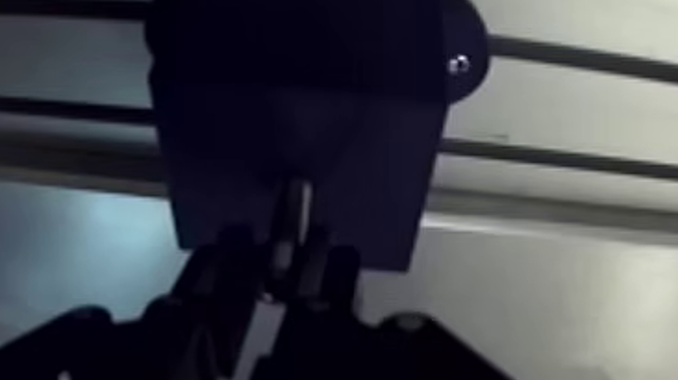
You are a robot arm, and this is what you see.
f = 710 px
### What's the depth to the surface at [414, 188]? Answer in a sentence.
Looking through the camera, the surface at [414, 188] is about 19.2 cm away.

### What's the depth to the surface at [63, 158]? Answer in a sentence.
Looking through the camera, the surface at [63, 158] is about 29.3 cm away.

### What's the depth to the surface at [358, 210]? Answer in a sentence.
Looking through the camera, the surface at [358, 210] is about 20.0 cm away.

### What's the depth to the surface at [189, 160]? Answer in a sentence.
Looking through the camera, the surface at [189, 160] is about 19.0 cm away.

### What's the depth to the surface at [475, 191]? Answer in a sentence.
Looking through the camera, the surface at [475, 191] is about 29.6 cm away.

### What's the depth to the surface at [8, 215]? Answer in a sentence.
Looking through the camera, the surface at [8, 215] is about 30.9 cm away.

